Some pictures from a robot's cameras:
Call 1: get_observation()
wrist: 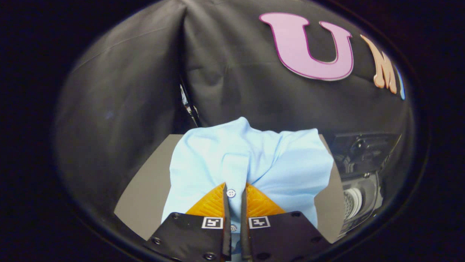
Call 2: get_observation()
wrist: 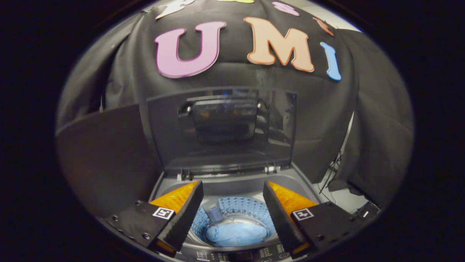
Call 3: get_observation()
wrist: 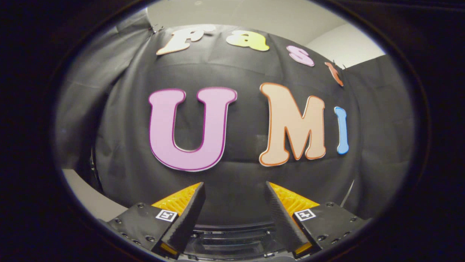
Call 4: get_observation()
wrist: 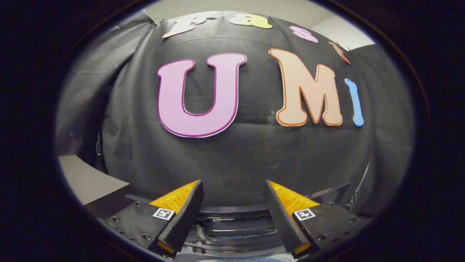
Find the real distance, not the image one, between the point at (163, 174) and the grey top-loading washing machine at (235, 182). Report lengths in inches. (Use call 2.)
~7.5 inches
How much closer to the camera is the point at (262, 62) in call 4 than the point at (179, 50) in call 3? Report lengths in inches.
2.5 inches
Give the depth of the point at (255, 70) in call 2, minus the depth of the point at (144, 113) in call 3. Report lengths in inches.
2.3 inches
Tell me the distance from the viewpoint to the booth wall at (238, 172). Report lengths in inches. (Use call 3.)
~14.2 inches
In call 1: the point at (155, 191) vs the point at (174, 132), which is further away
the point at (174, 132)
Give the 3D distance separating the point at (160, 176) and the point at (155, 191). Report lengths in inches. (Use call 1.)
~1.5 inches
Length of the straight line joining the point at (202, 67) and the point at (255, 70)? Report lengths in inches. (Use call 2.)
~7.9 inches
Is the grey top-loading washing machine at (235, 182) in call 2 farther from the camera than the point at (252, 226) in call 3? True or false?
false
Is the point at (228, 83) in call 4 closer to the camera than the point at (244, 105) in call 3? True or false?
true
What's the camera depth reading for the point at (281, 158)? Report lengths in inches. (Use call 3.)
~14.8 inches
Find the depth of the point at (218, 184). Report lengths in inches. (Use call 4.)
~13.5 inches
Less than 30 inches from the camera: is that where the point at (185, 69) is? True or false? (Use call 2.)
true
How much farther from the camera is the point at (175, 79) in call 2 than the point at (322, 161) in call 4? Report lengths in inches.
2.5 inches
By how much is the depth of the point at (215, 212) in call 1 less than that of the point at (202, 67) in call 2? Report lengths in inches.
12.8 inches
